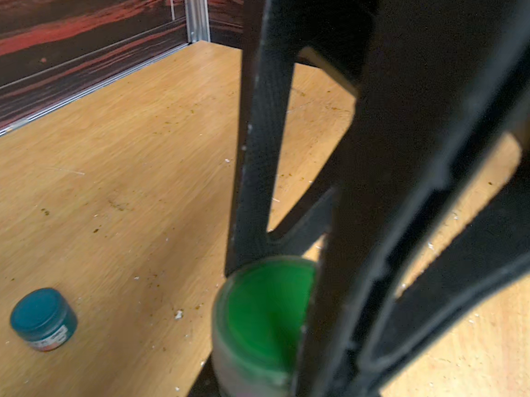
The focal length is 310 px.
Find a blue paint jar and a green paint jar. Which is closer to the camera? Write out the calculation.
Blue paint jar: at (43, 320), depth ≈ 22.1 cm
Green paint jar: at (243, 339), depth ≈ 6.4 cm
Compare the depths: 6.4 < 22.1
Closer: green paint jar
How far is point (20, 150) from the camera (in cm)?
41.0
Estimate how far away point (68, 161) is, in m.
0.401
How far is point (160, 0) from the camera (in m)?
0.653
